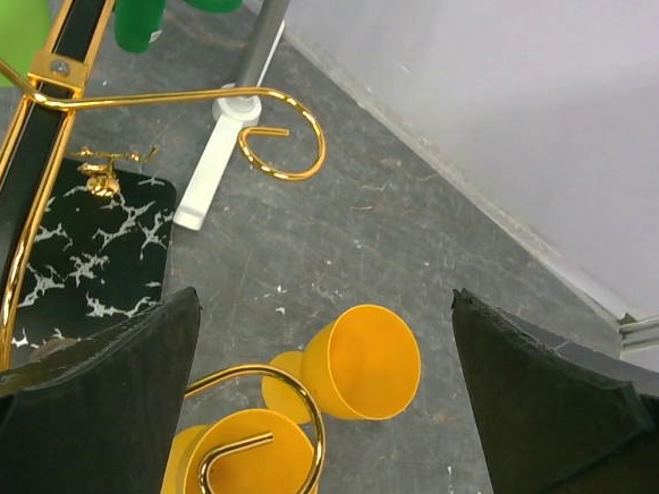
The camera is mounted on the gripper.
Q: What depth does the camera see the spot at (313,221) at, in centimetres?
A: 55.9 cm or so.
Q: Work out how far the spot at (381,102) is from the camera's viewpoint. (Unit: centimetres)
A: It's roughly 67.0 cm from the lens.
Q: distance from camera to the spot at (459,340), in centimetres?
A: It's 14.2 cm away.
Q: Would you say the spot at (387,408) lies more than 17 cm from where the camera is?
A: yep
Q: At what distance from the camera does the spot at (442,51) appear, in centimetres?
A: I'd say 57.1 cm.
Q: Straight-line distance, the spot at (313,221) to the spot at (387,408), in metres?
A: roughly 0.282 m
